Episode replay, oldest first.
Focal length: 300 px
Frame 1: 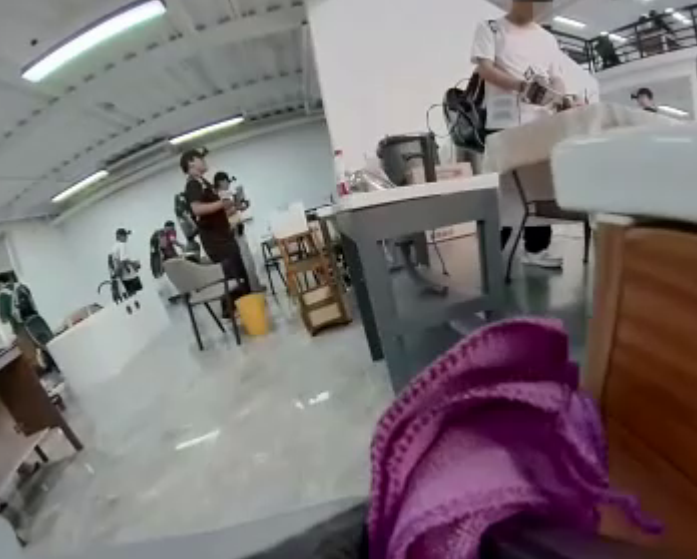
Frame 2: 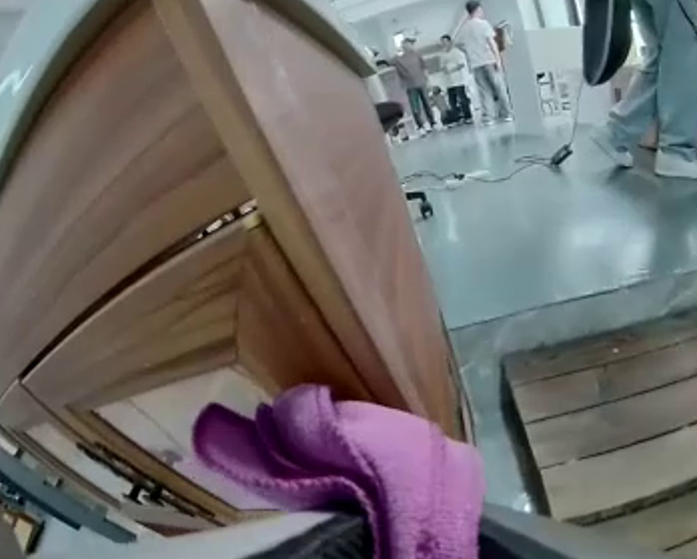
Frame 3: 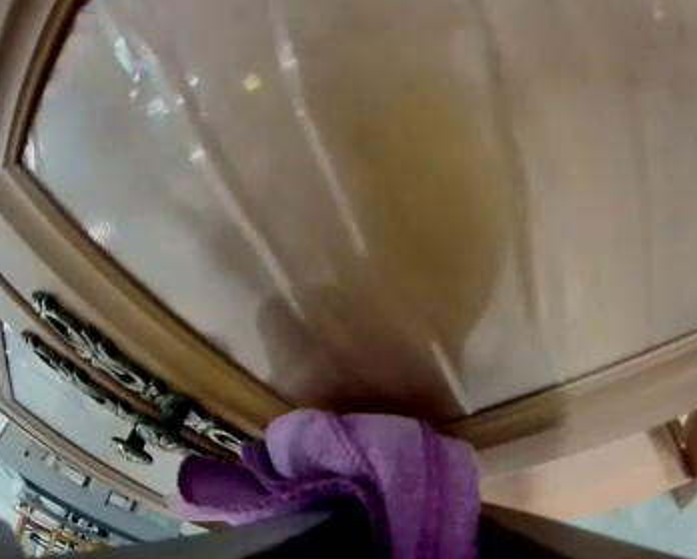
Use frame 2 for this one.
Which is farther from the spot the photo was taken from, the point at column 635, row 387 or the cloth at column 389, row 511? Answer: The point at column 635, row 387
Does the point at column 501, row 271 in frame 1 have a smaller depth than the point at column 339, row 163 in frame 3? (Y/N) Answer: N
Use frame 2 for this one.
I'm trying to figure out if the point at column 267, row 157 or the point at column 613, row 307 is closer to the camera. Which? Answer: The point at column 267, row 157
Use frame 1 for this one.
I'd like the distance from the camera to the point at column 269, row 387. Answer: 5 ft
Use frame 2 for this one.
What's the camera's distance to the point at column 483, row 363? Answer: 2 ft
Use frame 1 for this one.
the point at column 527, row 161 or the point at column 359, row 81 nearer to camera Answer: The point at column 527, row 161
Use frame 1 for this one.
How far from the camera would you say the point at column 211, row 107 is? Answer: 15 ft
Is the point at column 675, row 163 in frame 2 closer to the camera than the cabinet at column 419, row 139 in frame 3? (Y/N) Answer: N
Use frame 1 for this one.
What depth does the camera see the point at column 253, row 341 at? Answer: 8 ft
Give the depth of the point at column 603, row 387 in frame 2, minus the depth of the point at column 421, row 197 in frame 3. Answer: 1 ft
